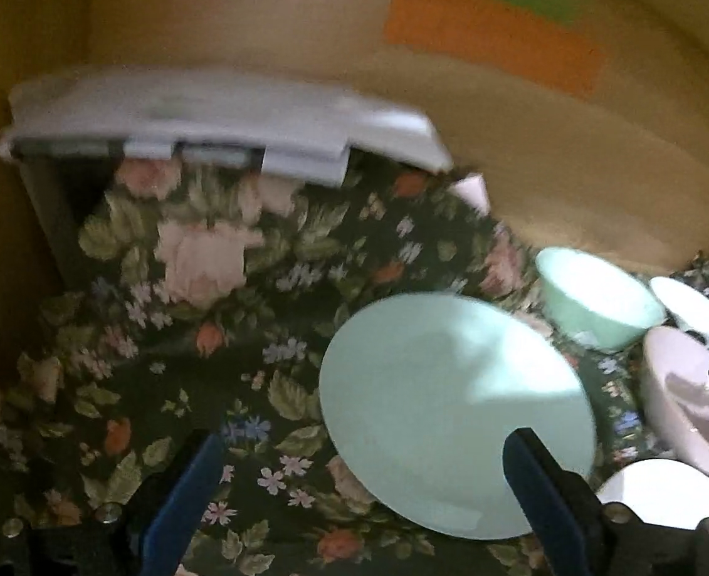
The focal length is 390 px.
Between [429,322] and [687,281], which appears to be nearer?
[429,322]

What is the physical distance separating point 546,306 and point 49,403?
0.393m

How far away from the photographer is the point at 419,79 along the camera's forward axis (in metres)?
0.290

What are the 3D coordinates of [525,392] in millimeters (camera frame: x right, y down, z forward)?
(122, 72, 247)

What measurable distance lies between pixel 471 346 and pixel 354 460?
13.8 cm

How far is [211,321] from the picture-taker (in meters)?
0.233

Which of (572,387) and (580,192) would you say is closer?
(572,387)

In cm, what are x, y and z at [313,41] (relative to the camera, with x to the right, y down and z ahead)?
(-3.4, -20.2, 26.5)

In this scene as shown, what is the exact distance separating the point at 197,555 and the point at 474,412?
18.3 centimetres

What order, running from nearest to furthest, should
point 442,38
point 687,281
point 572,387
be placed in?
point 572,387
point 442,38
point 687,281

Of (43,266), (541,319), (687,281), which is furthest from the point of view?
(687,281)

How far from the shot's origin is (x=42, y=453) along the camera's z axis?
0.455 ft

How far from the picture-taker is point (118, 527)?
0.058 m

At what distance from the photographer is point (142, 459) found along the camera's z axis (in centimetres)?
16.3

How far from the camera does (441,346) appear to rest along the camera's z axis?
272 millimetres

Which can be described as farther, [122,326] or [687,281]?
[687,281]

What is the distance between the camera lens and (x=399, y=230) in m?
0.238

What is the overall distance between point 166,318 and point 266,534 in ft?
0.452

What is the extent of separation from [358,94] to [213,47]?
0.132 metres

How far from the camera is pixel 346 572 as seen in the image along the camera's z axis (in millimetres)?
139

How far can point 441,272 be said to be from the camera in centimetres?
27.1

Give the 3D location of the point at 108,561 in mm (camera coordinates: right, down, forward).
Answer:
(-48, 50, 47)

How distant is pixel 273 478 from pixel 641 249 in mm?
495
